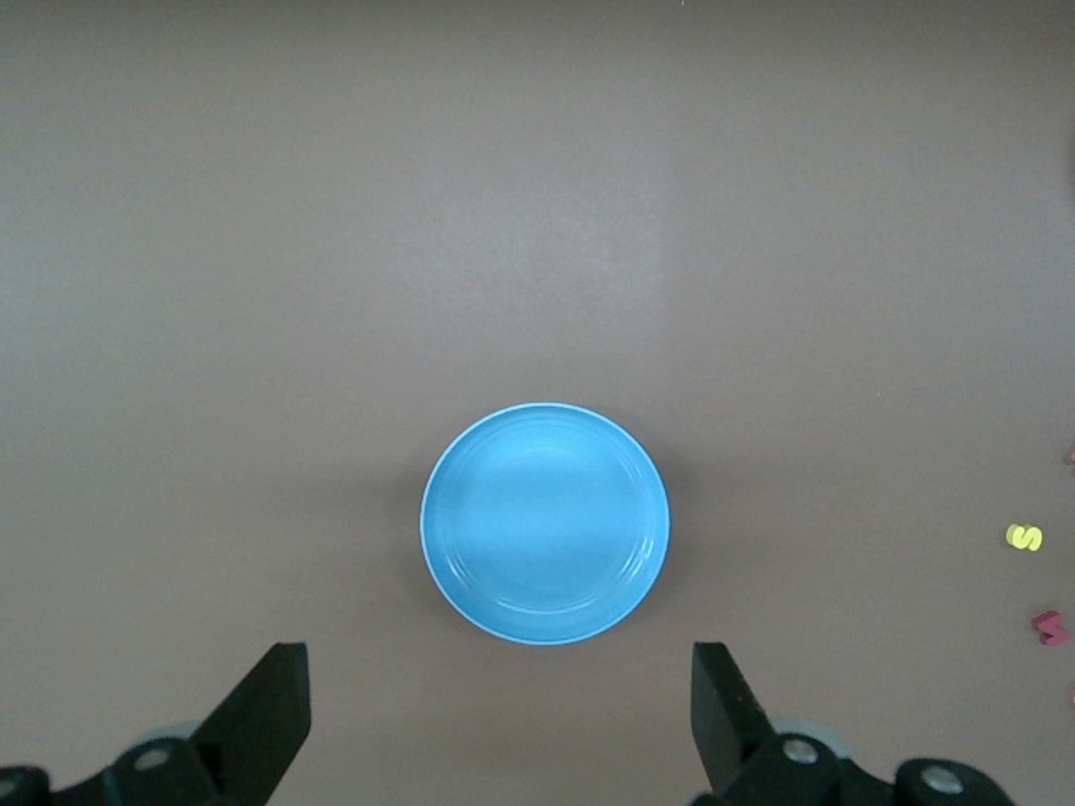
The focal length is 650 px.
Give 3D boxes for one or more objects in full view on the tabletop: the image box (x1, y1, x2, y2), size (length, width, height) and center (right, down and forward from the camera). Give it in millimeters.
- blue plate: [422, 403, 670, 645], [192, 191, 21], [5, 97, 529] mm

